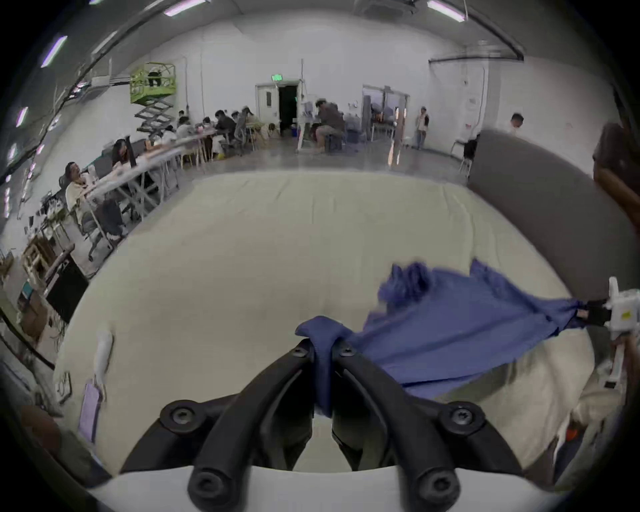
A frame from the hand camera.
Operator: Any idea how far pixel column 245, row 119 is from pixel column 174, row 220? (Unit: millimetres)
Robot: I'd say 4120 mm.
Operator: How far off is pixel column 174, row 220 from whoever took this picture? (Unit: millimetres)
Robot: It's roughly 622 mm from the lens.
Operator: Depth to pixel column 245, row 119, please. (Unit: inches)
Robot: That's 131 in.
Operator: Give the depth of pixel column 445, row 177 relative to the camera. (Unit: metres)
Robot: 3.19 m.
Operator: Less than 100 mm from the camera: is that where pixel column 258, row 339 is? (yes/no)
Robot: No
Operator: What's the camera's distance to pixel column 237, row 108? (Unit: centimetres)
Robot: The camera is 463 cm from pixel column 237, row 108.
